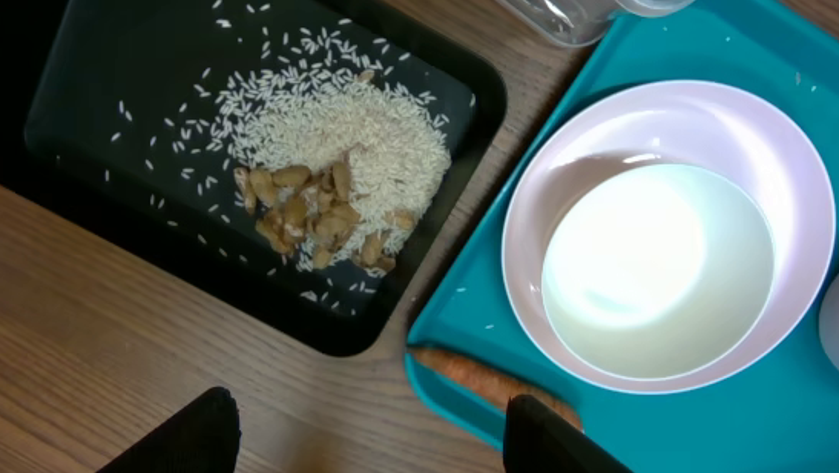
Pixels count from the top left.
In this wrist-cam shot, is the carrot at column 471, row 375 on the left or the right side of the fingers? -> right
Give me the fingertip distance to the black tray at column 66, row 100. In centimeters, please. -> 31
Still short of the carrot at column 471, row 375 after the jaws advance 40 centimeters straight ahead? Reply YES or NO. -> NO
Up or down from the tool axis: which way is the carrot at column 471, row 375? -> down
